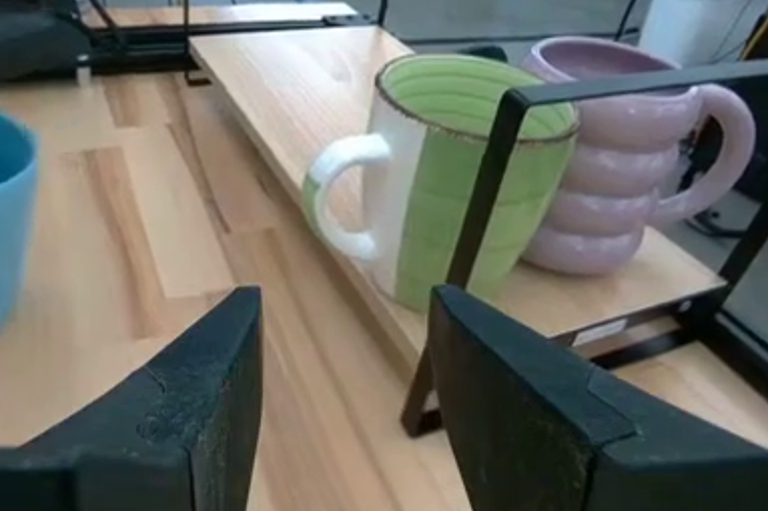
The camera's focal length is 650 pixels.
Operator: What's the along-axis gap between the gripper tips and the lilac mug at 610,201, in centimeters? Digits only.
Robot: 19.8
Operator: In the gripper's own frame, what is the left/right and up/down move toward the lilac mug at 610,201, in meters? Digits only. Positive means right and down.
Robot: [0.144, 0.056]
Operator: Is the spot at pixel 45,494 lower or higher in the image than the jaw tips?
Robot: lower
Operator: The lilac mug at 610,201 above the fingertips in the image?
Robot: yes
